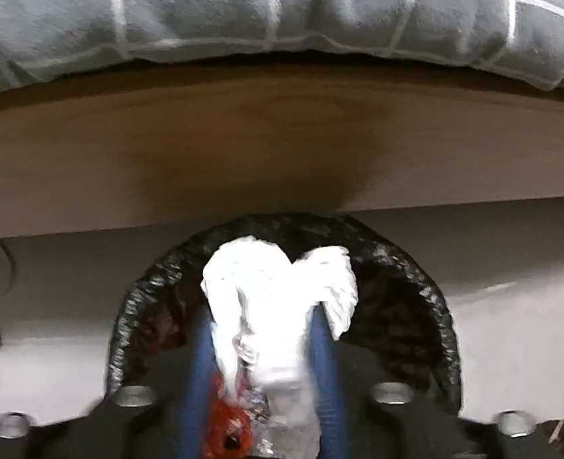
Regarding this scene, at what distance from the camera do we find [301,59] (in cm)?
17.3

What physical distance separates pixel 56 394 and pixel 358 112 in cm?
52.2

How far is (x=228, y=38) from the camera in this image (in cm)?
12.4

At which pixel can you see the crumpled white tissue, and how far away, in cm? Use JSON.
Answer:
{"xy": [278, 317], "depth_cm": 11.5}

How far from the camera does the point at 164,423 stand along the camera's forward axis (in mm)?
73

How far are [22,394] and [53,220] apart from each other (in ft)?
1.171

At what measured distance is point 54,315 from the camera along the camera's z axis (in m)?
0.507

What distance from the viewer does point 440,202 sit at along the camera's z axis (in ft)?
1.163

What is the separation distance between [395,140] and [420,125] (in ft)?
0.063

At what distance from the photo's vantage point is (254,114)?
194 mm

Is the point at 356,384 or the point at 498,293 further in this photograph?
the point at 498,293

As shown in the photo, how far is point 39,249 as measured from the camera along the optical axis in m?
0.535

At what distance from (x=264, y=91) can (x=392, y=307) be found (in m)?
0.244

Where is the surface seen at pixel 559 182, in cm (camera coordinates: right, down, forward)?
(28.4, -4.6, 34.9)

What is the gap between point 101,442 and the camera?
6.2cm

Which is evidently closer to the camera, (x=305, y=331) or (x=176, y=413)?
(x=176, y=413)

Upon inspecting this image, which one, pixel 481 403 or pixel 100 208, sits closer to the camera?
pixel 100 208

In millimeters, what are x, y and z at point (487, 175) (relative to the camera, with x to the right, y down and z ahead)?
(169, -43, 307)

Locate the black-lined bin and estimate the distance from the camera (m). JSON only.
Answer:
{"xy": [438, 317], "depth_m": 0.321}
